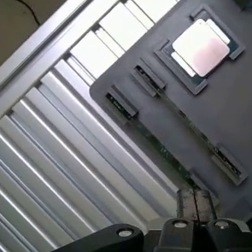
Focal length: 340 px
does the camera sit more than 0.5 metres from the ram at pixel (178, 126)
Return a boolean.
False

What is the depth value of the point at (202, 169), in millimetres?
Roughly 319 millimetres.

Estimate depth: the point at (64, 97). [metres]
Roughly 0.339 metres.

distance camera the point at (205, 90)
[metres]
Roughly 0.312 metres.

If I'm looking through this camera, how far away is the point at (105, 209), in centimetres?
Roughly 34.4 centimetres.

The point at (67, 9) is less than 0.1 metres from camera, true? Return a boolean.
False

